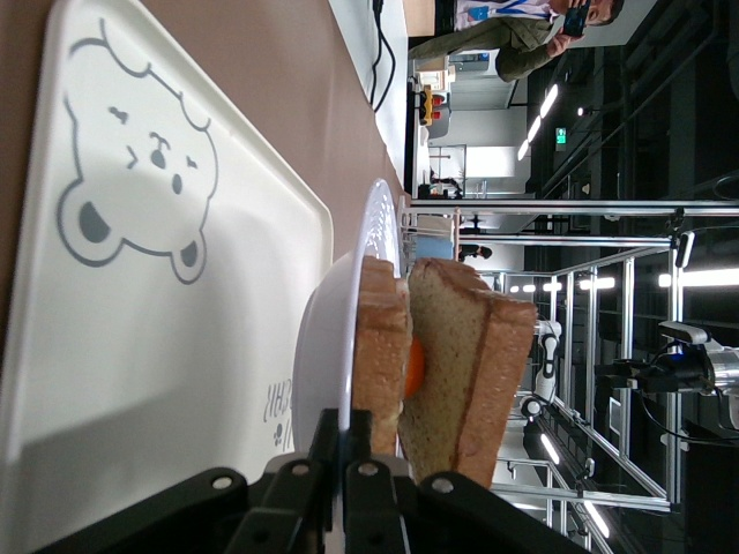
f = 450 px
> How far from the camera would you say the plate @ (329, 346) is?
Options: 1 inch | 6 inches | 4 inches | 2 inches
6 inches
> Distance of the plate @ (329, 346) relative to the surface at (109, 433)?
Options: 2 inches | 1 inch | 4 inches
4 inches
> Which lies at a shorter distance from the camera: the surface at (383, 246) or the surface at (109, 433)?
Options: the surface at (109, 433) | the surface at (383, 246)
the surface at (109, 433)
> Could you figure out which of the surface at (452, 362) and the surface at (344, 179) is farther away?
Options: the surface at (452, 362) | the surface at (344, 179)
the surface at (344, 179)
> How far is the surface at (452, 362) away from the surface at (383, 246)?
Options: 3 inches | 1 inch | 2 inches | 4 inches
4 inches
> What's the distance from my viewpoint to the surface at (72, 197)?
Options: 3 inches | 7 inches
7 inches
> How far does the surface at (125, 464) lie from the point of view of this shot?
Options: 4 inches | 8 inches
8 inches
